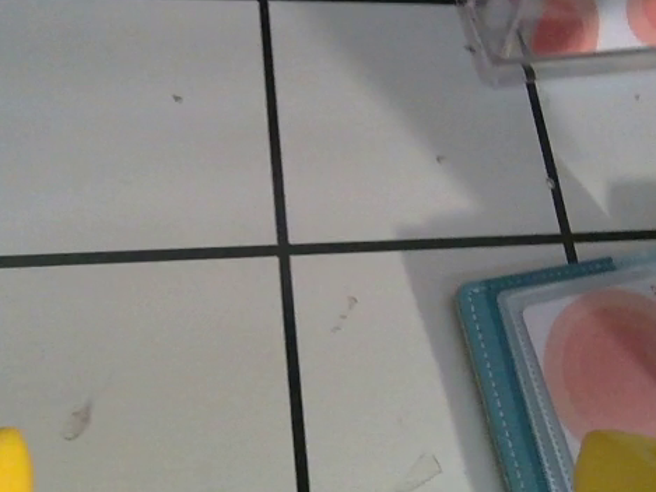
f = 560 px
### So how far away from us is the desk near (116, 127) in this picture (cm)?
About 18.0 centimetres

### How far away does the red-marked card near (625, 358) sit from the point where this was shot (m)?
About 0.178 metres

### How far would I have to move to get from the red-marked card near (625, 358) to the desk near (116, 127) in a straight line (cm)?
About 18.0 centimetres

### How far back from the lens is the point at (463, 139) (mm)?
About 203 millimetres

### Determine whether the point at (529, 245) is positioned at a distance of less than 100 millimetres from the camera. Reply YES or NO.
NO

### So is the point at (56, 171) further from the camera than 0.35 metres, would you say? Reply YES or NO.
NO

